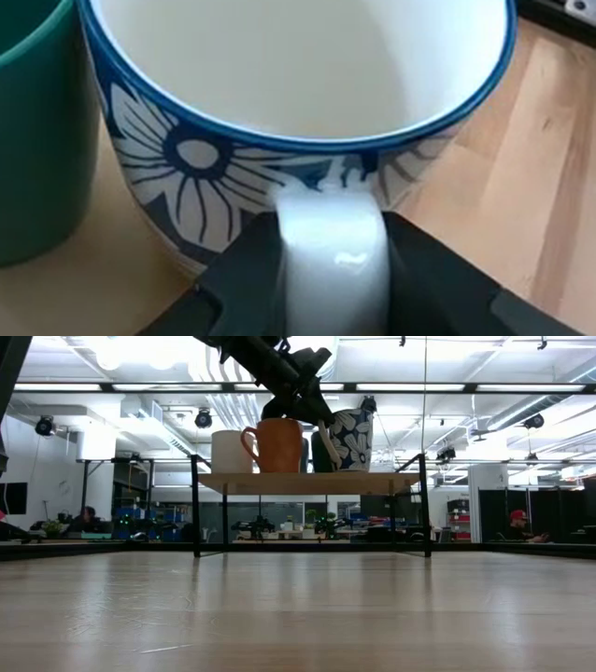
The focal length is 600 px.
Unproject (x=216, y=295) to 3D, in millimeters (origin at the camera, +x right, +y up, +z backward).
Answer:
(-10, -15, -74)

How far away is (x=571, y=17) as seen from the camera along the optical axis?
0.491m

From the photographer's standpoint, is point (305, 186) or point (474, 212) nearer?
point (305, 186)

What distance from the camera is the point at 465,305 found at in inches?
2.88

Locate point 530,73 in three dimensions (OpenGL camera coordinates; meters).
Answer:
(0.180, 0.074, -0.472)

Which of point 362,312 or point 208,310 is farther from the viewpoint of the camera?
point 362,312

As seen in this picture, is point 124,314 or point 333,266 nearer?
point 333,266

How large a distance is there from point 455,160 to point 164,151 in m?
0.333

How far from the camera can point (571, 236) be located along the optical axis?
39.9cm

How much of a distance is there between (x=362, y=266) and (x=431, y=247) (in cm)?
1.1

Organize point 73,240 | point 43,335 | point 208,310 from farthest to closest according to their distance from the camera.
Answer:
point 73,240
point 43,335
point 208,310

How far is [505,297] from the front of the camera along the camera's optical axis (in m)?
0.075

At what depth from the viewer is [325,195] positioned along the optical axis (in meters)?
0.103

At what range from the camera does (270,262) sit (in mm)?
86

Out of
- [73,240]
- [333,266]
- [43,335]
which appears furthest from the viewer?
[73,240]

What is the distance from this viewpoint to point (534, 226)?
1.311 feet

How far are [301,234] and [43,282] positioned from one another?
0.281 metres

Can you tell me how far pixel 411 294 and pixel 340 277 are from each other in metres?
0.012

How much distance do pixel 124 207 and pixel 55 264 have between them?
51 millimetres

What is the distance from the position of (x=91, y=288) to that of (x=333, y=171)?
266mm

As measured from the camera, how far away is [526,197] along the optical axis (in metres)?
0.411

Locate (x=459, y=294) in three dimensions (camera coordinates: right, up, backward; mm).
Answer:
(20, -15, -76)

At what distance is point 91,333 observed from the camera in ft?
1.055
